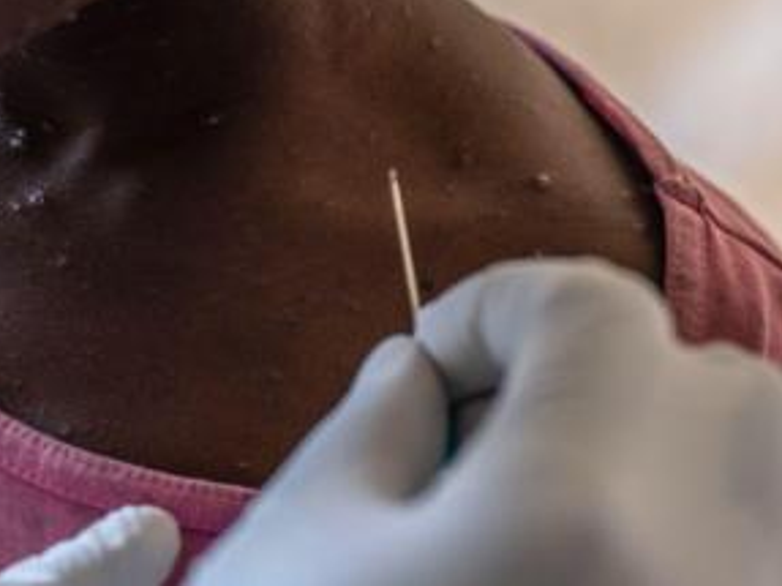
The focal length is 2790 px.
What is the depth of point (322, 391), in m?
0.552
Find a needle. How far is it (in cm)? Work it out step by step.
Pixel: (404, 246)
Opposite edges: (393, 170), (415, 328)
Size in pixels = √((415 - 393)² + (328 - 170)²) = 160 px
True size ≈ 3.0 cm
Distance from the camera = focal length × true size / size in pixels = 2790 × 3.0 / 160 = 52.3 cm
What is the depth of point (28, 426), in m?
0.561
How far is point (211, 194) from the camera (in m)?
0.560
